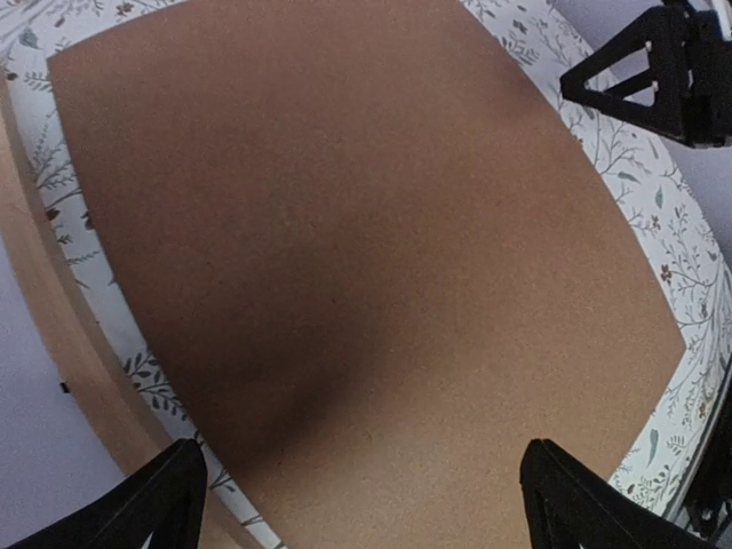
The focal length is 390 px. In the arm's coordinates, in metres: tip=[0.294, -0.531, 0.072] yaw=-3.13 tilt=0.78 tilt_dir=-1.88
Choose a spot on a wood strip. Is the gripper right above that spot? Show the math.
Wood strip: pixel (120, 418)
Spot straight below the gripper: (317, 435)
Error right in the image ~ -0.077 m
Error up in the image ~ 0.006 m
Image right, in the arm's axes = (cos(yaw), sin(yaw)) = (cos(-3.13), sin(-3.13)) = (-1.000, -0.012)
Image up, in the arm's axes = (-sin(yaw), cos(yaw)) = (0.012, -1.000)
Move = error right * image right + error up * image up = -0.077 * (-1.000, -0.012) + 0.006 * (0.012, -1.000) = (0.077, -0.005) m
Target = tip + move = (0.294, -0.531) + (0.077, -0.005) = (0.371, -0.536) m
Distance to move = sqrt(0.077**2 + (-0.005)**2) = 0.077 m
Lined up (within 0.02 m)? 0.077 >= 0.02, so no
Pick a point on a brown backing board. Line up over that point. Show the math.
Brown backing board: pixel (387, 283)
Spot straight below the gripper: (317, 435)
Error right in the image ~ 0.032 m
Error up in the image ~ 0.069 m
Image right, in the arm's axes = (cos(yaw), sin(yaw)) = (cos(-3.13), sin(-3.13)) = (-1.000, -0.012)
Image up, in the arm's axes = (-sin(yaw), cos(yaw)) = (0.012, -1.000)
Move = error right * image right + error up * image up = 0.032 * (-1.000, -0.012) + 0.069 * (0.012, -1.000) = (-0.031, -0.069) m
Target = tip + move = (0.294, -0.531) + (-0.031, -0.069) = (0.263, -0.600) m
Distance to move = sqrt((-0.031)**2 + (-0.069)**2) = 0.076 m
Lined up before the move (within 0.02 m)? 0.076 >= 0.02, so no
